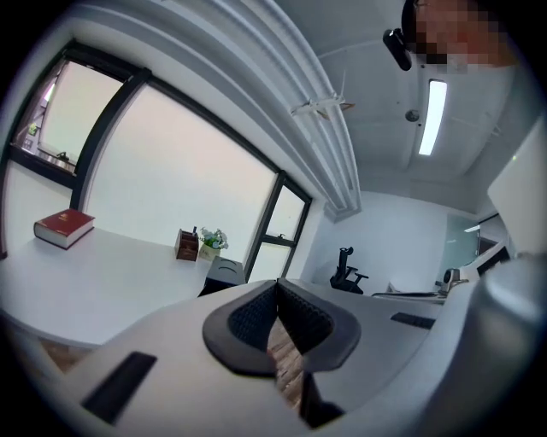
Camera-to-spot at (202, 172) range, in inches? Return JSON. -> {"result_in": 39}
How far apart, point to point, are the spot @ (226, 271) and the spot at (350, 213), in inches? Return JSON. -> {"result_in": 115}
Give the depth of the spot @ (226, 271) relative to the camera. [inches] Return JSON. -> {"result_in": 20}
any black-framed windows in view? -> yes
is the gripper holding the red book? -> no
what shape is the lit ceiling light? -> long thin rectangle
